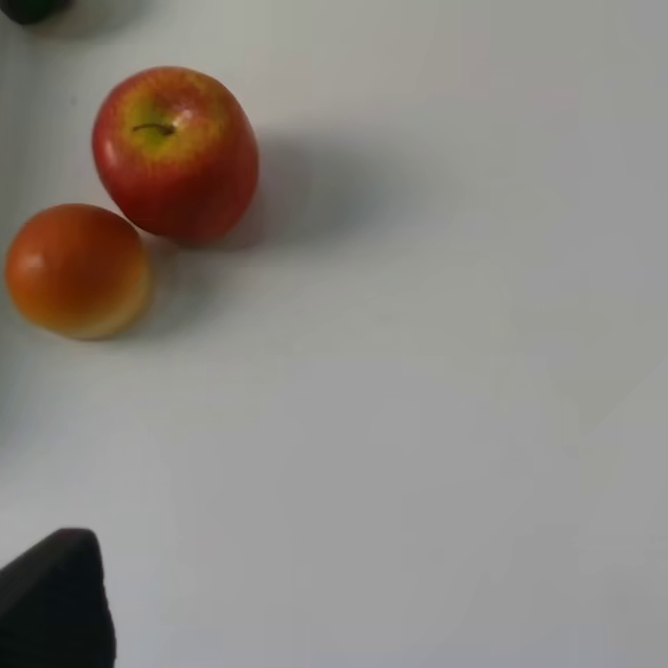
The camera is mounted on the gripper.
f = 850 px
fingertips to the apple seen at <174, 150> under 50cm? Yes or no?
Yes
